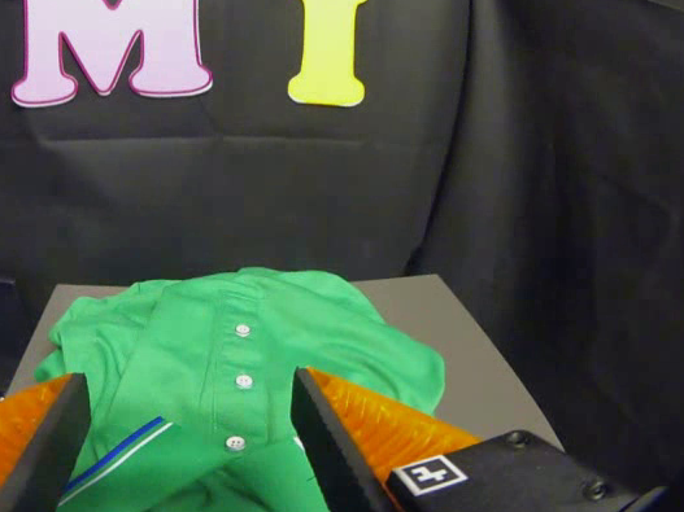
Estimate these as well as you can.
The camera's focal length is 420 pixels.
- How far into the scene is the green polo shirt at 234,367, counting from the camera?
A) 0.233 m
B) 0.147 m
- A) 0.233 m
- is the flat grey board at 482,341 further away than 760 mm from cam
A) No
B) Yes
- A) No
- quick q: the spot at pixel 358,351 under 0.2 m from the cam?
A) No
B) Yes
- A) No
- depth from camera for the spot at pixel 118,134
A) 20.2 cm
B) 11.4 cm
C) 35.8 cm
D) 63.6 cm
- D) 63.6 cm
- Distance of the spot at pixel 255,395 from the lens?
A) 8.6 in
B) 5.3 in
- A) 8.6 in
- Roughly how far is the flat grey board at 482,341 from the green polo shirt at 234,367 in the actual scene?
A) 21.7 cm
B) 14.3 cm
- A) 21.7 cm
